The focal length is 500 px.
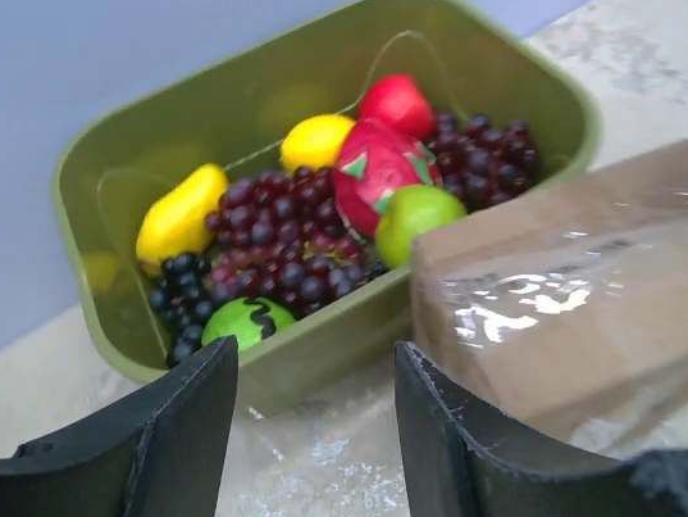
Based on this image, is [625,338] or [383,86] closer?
[625,338]

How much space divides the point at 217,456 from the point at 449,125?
0.45m

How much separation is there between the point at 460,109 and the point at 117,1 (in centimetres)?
32.4

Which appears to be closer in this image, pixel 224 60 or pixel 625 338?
pixel 625 338

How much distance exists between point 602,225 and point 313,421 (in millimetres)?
285

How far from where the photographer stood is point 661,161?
258 millimetres

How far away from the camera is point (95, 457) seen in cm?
6.5

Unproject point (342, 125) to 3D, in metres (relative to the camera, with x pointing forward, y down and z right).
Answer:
(0.497, -0.132, -0.001)

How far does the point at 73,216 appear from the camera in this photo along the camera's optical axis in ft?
1.22

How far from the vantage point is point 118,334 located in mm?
325

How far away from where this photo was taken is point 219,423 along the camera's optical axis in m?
0.12

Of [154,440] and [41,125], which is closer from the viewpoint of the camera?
[154,440]

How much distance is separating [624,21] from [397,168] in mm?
464

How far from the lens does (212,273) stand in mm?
447

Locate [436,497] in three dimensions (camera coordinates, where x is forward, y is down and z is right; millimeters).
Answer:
(87, 42, 16)

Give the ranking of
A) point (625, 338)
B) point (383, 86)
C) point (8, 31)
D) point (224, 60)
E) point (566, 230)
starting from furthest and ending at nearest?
1. point (383, 86)
2. point (224, 60)
3. point (8, 31)
4. point (566, 230)
5. point (625, 338)

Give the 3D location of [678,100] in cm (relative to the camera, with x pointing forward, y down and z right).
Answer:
(57.1, -18.1, 38.3)

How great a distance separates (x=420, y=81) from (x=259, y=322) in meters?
0.32

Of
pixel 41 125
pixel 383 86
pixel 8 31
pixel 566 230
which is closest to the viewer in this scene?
pixel 566 230

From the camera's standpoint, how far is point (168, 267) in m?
0.44

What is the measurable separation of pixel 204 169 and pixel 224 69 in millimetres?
95

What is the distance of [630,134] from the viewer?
1.814 ft

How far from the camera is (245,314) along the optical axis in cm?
36.6
